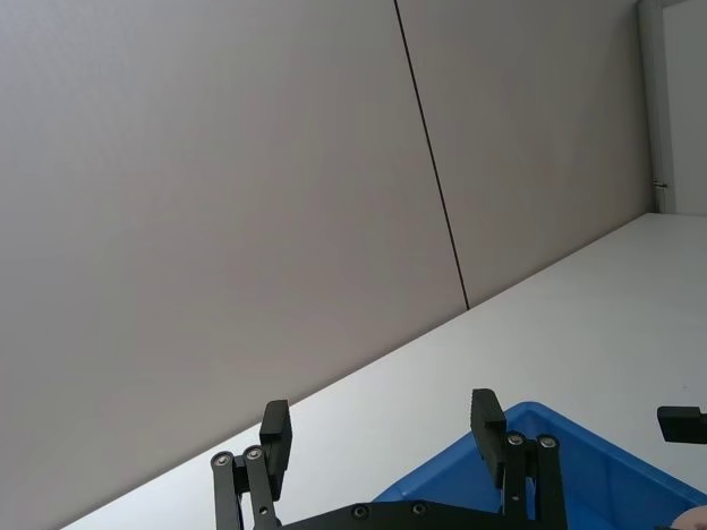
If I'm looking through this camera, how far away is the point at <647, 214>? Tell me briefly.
78.4 cm or so.
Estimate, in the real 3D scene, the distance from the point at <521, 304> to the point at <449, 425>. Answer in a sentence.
The distance is about 24.8 cm.
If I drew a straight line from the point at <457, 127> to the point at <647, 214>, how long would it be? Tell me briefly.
44.1 cm or so.
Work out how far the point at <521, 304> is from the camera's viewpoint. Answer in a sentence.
Its depth is about 61.4 cm.
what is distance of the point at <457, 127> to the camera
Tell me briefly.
Estimated at 59.2 cm.
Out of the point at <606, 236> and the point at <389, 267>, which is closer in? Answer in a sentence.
The point at <389, 267> is in front.
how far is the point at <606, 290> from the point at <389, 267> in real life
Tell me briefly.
Just about 29.2 cm.
